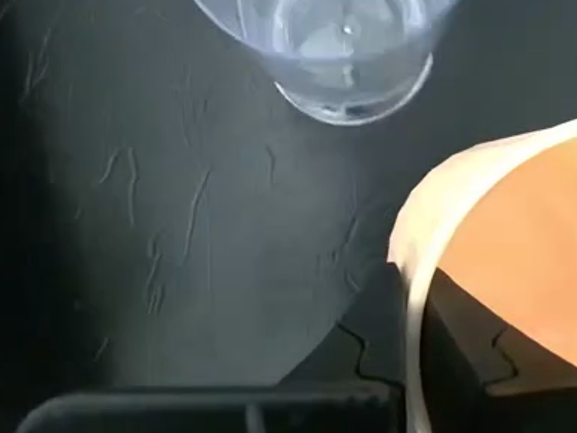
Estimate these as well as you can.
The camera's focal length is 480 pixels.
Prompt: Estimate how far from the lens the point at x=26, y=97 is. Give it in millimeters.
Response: 205 millimeters

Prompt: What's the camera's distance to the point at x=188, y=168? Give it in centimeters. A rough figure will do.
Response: 19 centimeters

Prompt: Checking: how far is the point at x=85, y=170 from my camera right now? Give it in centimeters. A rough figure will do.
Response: 20 centimeters

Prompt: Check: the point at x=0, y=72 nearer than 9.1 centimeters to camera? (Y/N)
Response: N

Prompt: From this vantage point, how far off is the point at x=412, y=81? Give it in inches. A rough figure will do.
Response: 7 inches

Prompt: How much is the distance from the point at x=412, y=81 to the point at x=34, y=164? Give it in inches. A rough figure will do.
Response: 6 inches

